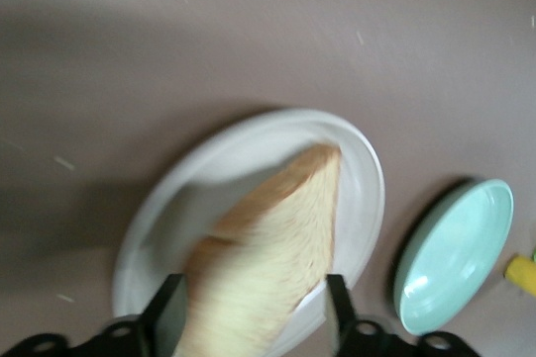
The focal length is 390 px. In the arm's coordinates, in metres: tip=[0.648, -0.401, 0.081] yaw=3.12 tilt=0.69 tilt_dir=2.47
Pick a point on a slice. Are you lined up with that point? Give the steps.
Slice: pixel (276, 243)
Going straight down, the gripper lands at: (188, 206)
Error right in the picture ≈ 0.037 m
Error up in the picture ≈ -0.022 m
Picture right, in the arm's axes = (cos(yaw), sin(yaw)) = (cos(3.12), sin(3.12)) = (-1.000, 0.022)
Picture up, in the arm's axes = (-sin(yaw), cos(yaw)) = (-0.022, -1.000)
Move = error right × picture right + error up × picture up = 0.037 × (-1.000, 0.022) + (-0.022) × (-0.022, -1.000) = (-0.037, 0.023) m
New position = tip + move = (0.648, -0.401) + (-0.037, 0.023) = (0.611, -0.378) m
Length of the move = √((-0.037)² + 0.023²) = 0.044 m
Lined up (within 0.02 m)? 0.044 ≥ 0.02, so no
